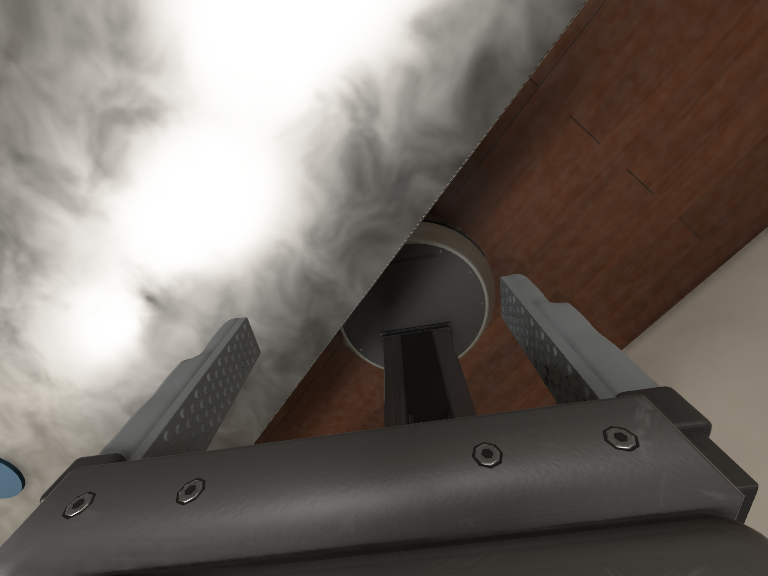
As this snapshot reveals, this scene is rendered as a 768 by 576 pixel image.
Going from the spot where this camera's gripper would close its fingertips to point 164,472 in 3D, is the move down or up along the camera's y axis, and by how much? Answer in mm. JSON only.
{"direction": "down", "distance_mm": 21}

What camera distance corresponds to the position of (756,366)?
1041 mm

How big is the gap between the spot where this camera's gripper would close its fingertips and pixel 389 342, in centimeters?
92.3

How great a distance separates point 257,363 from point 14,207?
0.879 feet

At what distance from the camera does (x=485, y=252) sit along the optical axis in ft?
4.140

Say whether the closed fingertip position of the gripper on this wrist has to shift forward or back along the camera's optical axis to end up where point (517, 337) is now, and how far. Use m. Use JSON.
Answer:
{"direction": "back", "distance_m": 0.022}

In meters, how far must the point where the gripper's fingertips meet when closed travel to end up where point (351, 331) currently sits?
0.966

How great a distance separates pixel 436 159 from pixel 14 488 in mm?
705

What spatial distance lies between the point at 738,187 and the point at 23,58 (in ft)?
5.759

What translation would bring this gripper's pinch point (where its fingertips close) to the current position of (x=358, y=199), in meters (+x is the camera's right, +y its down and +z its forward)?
(-0.019, -0.095, 0.165)

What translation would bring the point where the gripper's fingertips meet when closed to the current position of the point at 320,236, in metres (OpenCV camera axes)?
(-0.057, -0.063, 0.179)

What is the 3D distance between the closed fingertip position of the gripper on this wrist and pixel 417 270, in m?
0.874

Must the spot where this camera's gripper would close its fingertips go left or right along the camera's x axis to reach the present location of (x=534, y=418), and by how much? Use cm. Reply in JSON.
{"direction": "right", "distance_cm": 3.1}

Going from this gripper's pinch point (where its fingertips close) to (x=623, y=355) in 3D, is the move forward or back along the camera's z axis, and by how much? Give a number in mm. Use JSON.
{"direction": "back", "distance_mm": 64}

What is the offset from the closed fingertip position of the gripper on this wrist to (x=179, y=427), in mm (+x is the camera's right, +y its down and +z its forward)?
(-55, 28, -53)

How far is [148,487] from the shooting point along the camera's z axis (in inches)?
2.39

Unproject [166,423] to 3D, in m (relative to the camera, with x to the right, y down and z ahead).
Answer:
(-0.061, 0.038, 0.096)

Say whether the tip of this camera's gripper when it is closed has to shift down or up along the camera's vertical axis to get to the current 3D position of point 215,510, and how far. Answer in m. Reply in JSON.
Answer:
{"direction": "down", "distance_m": 0.023}

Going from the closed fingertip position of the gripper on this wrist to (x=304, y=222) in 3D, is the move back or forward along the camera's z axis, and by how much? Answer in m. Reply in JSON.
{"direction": "forward", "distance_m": 0.173}

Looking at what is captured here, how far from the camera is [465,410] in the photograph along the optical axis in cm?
76.2
